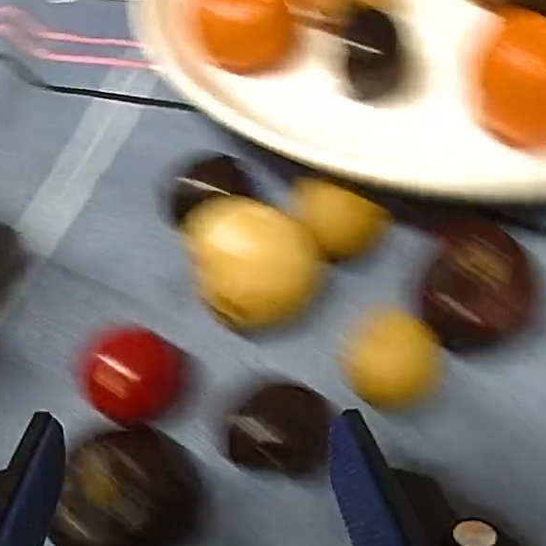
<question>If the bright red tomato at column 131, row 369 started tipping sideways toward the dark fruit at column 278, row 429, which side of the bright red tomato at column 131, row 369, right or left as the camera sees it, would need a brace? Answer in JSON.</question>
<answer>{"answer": "right"}</answer>
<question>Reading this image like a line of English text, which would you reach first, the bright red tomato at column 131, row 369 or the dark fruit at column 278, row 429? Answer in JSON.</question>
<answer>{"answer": "the bright red tomato"}</answer>
